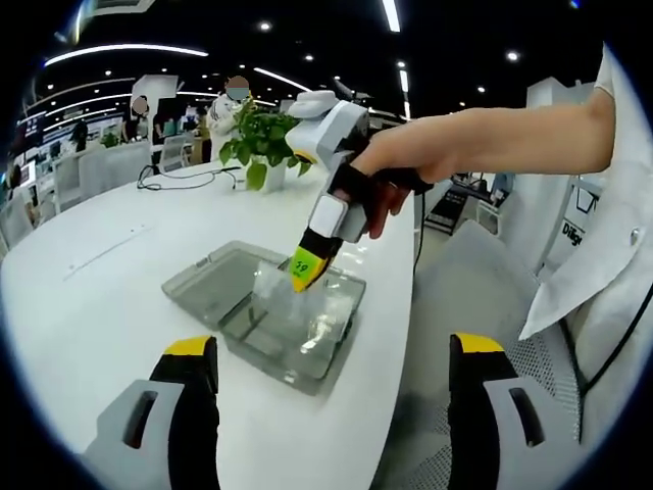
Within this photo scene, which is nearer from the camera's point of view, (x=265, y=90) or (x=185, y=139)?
(x=185, y=139)

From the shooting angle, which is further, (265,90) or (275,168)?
(265,90)

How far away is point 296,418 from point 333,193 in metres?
0.21

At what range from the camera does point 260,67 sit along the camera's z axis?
352.3 centimetres

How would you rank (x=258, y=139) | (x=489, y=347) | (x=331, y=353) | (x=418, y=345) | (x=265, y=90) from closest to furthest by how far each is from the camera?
(x=489, y=347)
(x=331, y=353)
(x=418, y=345)
(x=258, y=139)
(x=265, y=90)

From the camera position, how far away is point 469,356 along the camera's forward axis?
0.07m

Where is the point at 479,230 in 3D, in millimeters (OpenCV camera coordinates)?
(246, -23, 297)

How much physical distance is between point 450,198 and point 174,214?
9.848 feet

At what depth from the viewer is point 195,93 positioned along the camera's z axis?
342.4 cm

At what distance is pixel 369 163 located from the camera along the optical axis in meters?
0.16

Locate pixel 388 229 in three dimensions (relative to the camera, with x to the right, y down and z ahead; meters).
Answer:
(0.161, -0.041, 0.592)

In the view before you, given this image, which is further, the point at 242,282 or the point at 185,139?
the point at 185,139

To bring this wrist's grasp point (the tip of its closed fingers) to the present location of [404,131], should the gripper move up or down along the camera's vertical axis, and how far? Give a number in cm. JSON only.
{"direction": "up", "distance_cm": 14.7}

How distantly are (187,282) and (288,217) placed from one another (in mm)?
333

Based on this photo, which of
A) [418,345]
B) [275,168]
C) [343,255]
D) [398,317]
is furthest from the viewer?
[275,168]

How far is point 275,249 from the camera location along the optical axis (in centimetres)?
40.2

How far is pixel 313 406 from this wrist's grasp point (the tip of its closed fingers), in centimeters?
11.3

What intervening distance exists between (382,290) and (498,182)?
284.9 cm

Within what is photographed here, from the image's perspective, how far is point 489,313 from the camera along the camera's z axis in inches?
7.58

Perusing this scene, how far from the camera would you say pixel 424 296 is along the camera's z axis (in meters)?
0.33

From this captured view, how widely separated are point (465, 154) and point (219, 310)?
0.970 ft

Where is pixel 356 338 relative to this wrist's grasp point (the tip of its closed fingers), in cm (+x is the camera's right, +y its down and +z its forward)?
(2.8, 6.1, 13.7)

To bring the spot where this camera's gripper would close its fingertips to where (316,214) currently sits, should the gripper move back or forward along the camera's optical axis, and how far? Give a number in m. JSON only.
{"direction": "forward", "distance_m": 0.052}

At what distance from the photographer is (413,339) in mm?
276

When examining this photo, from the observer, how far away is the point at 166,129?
2.33 metres

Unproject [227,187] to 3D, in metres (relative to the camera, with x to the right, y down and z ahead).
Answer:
(-0.383, -0.208, 0.705)

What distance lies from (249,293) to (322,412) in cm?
15.7
